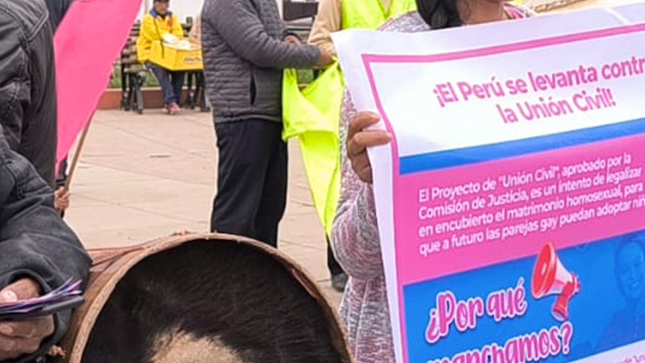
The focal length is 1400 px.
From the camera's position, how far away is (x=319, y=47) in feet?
21.6

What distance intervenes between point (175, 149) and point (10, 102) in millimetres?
10947

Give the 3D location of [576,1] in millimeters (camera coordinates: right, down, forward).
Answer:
(673, -478, 3668)

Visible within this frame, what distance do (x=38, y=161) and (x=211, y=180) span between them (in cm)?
815

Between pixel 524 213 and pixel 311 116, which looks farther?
pixel 311 116

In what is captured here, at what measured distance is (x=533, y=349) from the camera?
2206 mm

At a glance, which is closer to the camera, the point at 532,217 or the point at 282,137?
the point at 532,217

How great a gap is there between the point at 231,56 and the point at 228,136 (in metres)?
0.38

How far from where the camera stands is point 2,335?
5.73 ft

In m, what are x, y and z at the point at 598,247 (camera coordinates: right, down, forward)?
(0.46, 0.11, 2.30)

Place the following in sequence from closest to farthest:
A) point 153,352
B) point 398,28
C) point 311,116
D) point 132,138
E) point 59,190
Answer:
1. point 153,352
2. point 398,28
3. point 59,190
4. point 311,116
5. point 132,138

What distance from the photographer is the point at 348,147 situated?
213cm

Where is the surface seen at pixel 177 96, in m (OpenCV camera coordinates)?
(-1.98, -1.17, 19.22)

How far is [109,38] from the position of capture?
13.0 ft

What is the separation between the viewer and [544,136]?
88.5 inches

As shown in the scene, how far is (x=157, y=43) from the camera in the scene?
18591 mm

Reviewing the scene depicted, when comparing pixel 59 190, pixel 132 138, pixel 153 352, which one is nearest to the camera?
pixel 153 352

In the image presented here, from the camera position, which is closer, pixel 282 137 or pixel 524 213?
pixel 524 213

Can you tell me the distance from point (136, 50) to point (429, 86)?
59.0 feet

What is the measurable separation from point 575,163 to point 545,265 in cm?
18

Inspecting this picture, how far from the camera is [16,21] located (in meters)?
3.50

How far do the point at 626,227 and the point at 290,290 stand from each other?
0.61m

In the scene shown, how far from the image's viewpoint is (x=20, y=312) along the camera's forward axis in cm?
170
